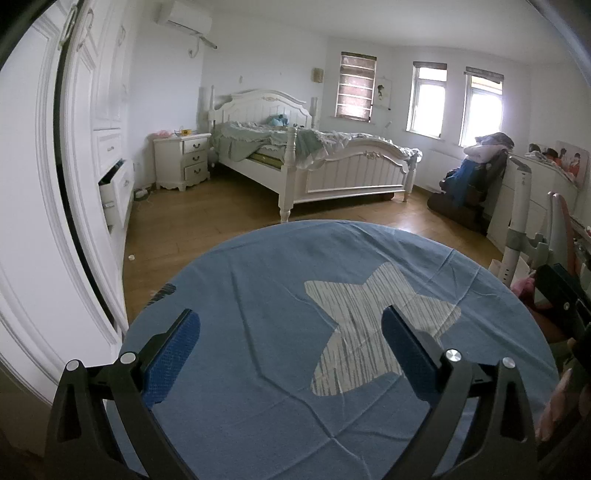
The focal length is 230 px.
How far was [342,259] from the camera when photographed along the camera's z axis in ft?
1.026

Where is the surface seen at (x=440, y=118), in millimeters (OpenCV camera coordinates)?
(2384, -2054, 2617)

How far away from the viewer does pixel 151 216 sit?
5.390 feet

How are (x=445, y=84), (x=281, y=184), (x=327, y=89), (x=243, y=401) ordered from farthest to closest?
(x=327, y=89), (x=445, y=84), (x=281, y=184), (x=243, y=401)

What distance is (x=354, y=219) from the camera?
1.909 m

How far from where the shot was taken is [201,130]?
2.640m

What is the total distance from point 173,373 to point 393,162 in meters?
2.542

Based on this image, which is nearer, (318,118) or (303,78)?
(303,78)

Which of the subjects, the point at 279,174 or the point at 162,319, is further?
the point at 279,174

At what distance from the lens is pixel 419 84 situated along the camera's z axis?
2.678m

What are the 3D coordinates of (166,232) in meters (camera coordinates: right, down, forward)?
(-0.883, -0.106, 1.458)

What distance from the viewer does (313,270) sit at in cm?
28.5

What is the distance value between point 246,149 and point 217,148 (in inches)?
32.59

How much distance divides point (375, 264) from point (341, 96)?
4190 mm

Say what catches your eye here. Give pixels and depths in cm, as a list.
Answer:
- pale striped star (369, 324): 21.9 cm
- blue cloth (266, 288): 25.0 cm
- round worktop (258, 425): 12.4 cm
- small white scrap (130, 257): 115.7 cm
- wooden floor (207, 218): 168.5 cm

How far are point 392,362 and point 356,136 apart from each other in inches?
72.61

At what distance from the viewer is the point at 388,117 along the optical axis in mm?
3292

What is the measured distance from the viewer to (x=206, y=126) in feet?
8.721
